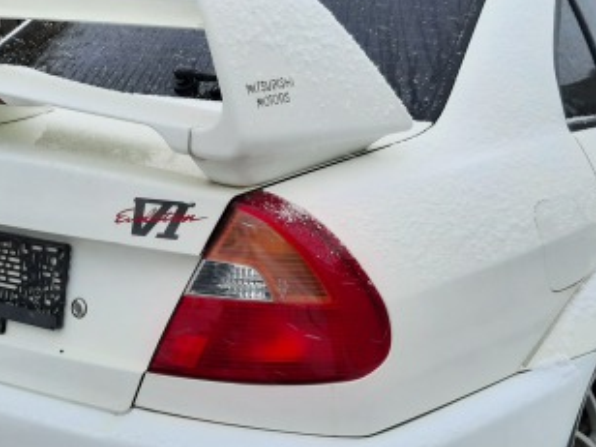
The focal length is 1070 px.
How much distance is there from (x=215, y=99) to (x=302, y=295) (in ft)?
2.12

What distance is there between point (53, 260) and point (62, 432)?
0.32 m

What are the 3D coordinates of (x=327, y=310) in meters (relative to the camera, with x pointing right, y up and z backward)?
(0.05, -0.15, -1.80)

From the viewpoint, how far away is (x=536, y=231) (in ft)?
7.11

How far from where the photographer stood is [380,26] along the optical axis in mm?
2467

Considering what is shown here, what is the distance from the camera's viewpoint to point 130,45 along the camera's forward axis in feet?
8.60

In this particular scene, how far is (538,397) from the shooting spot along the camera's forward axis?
2118 mm

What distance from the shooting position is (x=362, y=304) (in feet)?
5.93

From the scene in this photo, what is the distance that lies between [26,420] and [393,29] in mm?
1184

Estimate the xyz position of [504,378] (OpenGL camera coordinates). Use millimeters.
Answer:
(399, -300, -2068)

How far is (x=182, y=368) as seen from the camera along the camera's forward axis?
185 cm

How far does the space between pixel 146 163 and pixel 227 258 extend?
0.82ft

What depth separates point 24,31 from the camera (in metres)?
3.07

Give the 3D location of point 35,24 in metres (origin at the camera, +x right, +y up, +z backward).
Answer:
(-0.75, 0.57, -3.06)

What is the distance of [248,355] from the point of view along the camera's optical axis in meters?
1.82

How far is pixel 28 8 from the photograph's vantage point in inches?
78.3
